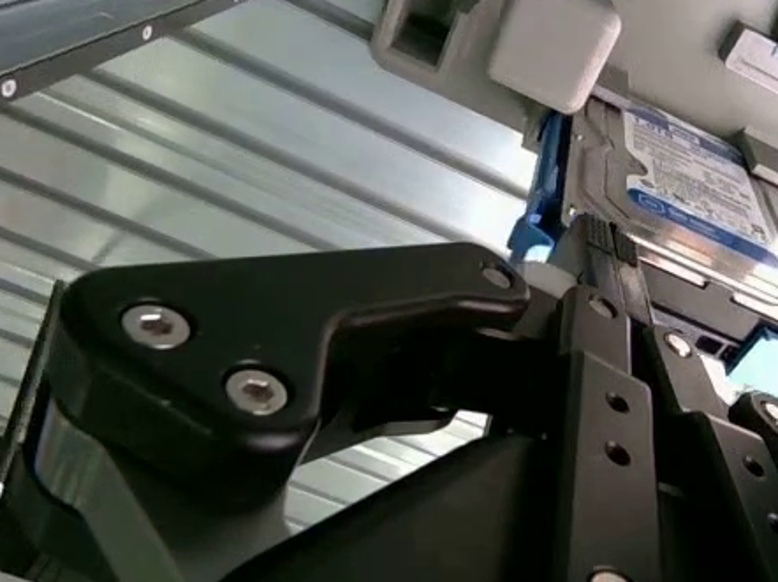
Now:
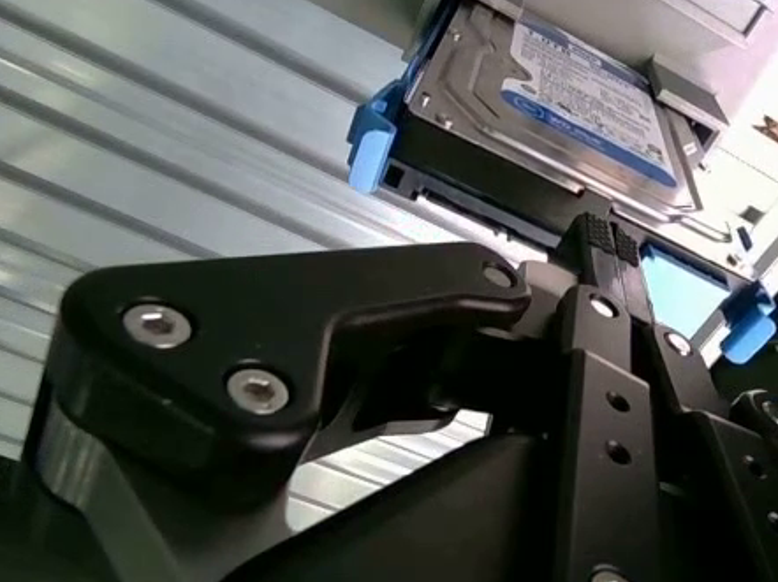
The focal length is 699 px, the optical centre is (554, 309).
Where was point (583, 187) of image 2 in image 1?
[707, 280]
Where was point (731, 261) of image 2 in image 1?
out of view
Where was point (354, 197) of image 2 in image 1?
hidden
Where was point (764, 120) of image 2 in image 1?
out of view
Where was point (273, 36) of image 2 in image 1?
[401, 122]
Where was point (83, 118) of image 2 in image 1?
[235, 197]
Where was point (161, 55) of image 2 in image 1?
[303, 142]
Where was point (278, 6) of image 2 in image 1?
[407, 97]
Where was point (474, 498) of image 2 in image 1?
on the gripper
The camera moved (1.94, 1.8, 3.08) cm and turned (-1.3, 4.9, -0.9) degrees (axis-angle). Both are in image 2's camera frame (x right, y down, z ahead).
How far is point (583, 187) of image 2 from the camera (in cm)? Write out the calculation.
In image 1: (707, 280)
Lens distortion: small
Corrected for the turn = (707, 280) rotated by (1.3, -4.9, 0.9) degrees = (646, 267)
Disparity in y = 267 − 187 = 80 px
Pixels from centre = 267 − 309 = -42 px
Depth = (focal length × move down − pixels from centre × move ahead) ÷ disparity = (699 × 1.8 − (-42) × 3.08) ÷ 80 = (1258.2 − (-129.36)) ÷ 80 = 1387.56 ÷ 80 = 17.3 cm
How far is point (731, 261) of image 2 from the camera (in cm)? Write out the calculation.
In image 1: out of view, so can't triangulate
Depth ≈ 19.1 cm
